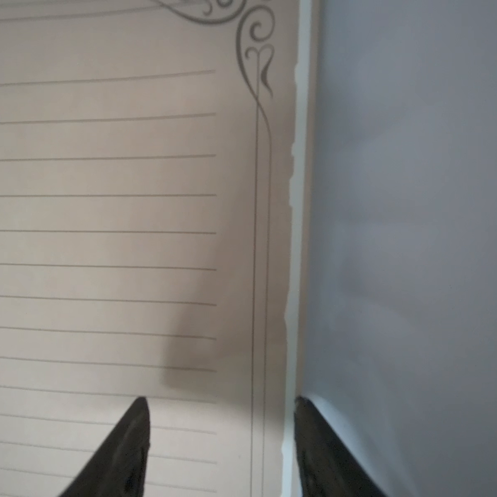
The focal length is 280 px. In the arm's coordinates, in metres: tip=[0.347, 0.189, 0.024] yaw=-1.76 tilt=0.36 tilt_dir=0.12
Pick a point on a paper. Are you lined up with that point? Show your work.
Paper: at (62, 143)
Spot straight below the gripper: (224, 394)
Error right in the picture ≈ -0.057 m
Error up in the picture ≈ 0.084 m
Picture right, in the arm's axes = (cos(yaw), sin(yaw)) = (cos(-1.76), sin(-1.76)) = (-0.188, -0.982)
Picture up, in the arm's axes = (-sin(yaw), cos(yaw)) = (0.982, -0.188)
Move = error right * picture right + error up * picture up = -0.057 * (-0.188, -0.982) + 0.084 * (0.982, -0.188) = (0.093, 0.040) m
New position = tip + move = (0.347, 0.189) + (0.093, 0.040) = (0.440, 0.229) m
Distance to move = sqrt(0.093^2 + 0.040^2) = 0.101 m
Lined up (within 0.02 m)? 0.101 >= 0.02, so no
